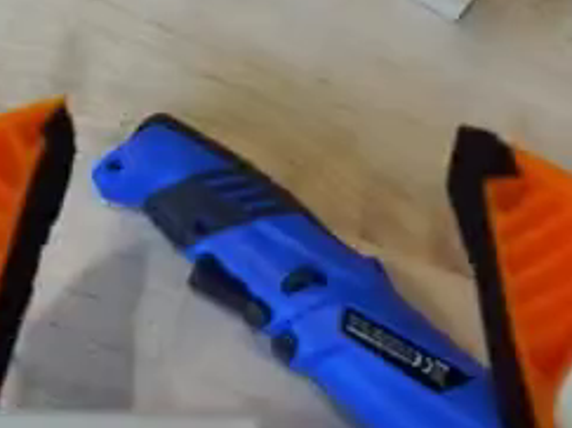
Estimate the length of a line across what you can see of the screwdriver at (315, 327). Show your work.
Actual span ≈ 5.2 cm
Edge pixels: (284, 364), (375, 259)
Span in pixels = √((375 - 284)² + (364 - 259)²) = 139 px
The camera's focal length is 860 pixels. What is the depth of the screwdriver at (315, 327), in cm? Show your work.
Depth = focal length · actual span / span in pixels = 860 · 5.2 / 139 = 32.2 cm
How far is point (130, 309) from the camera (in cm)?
34.3
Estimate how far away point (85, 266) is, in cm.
34.7
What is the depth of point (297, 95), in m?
0.391
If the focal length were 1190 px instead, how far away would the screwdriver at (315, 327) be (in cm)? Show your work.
Depth = focal length · actual span / span in pixels = 1190 · 5.2 / 139 = 44.5 cm
